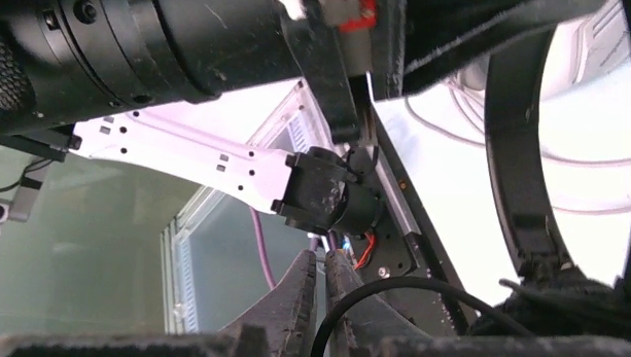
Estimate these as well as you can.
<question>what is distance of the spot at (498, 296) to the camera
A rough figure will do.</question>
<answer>0.41m</answer>
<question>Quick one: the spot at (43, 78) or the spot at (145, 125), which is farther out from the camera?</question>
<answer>the spot at (145, 125)</answer>
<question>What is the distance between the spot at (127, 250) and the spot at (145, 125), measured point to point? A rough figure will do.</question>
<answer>1.11m</answer>
